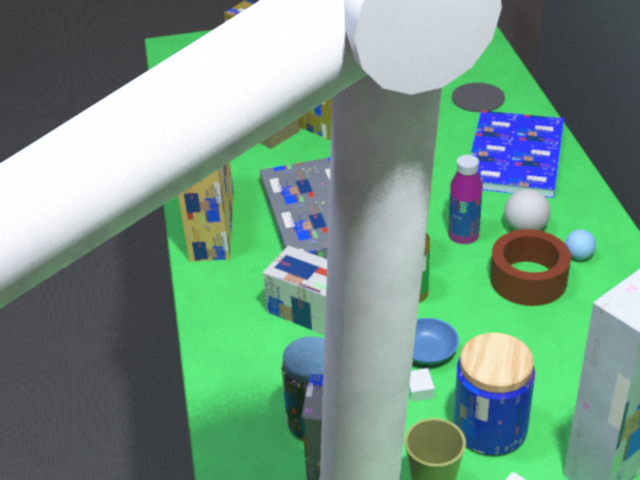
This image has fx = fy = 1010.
What depth would a depth sensor at the camera report for the bottle at column 465, row 202?
A: 143 centimetres
B: 311 centimetres
C: 66 centimetres
Answer: A
The bottle at column 465, row 202 from the coaster at column 478, row 97, distance?
A: 12 centimetres
B: 22 centimetres
C: 41 centimetres
D: 77 centimetres
Answer: C
Quick one: depth of the coaster at column 478, row 97?
A: 178 centimetres
B: 114 centimetres
Answer: A
